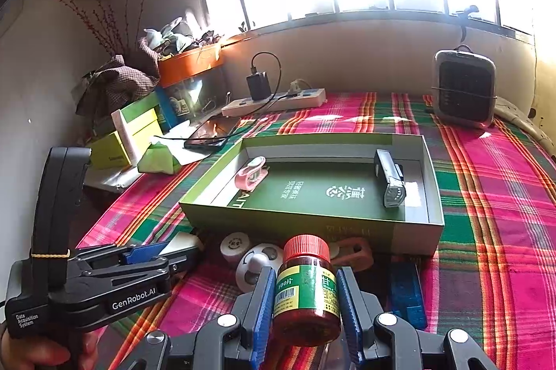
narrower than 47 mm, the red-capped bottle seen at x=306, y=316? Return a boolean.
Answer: true
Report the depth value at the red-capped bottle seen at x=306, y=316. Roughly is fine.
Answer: About 4 in from the camera.
